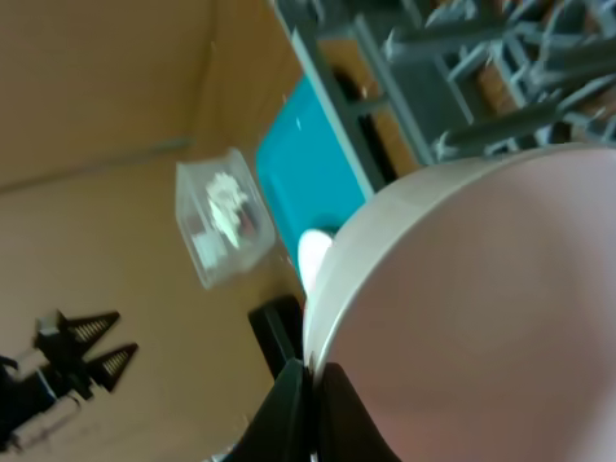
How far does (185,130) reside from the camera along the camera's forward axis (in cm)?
103.8

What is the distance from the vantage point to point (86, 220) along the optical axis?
1.042 m

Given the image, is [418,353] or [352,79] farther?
[352,79]

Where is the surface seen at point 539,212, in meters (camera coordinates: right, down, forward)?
(0.066, -0.005, 0.118)

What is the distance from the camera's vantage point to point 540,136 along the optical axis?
0.221m

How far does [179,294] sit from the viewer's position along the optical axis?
1086 millimetres

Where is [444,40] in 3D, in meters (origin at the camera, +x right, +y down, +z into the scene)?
(0.063, -0.088, 0.193)

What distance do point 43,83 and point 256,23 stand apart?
0.365 meters

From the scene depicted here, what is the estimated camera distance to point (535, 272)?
0.132 m

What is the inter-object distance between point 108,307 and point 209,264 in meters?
0.287

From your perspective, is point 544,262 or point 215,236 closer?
point 544,262

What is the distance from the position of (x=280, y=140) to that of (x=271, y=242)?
24.4 centimetres

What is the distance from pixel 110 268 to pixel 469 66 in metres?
1.006

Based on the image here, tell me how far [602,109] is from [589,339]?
11.8 cm

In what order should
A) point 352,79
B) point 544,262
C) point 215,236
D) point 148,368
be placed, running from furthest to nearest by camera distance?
point 148,368 > point 215,236 > point 352,79 > point 544,262

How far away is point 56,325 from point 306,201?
38.7 cm

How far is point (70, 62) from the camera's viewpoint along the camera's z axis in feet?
2.016

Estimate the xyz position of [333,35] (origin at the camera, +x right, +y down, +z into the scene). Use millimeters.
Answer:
(15, -116, 249)

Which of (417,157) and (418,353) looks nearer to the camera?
(418,353)

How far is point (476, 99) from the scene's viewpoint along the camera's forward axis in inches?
10.20

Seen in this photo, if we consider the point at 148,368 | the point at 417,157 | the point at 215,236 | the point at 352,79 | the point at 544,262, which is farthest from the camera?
the point at 148,368

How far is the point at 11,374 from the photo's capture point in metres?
0.562

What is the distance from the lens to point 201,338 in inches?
42.73
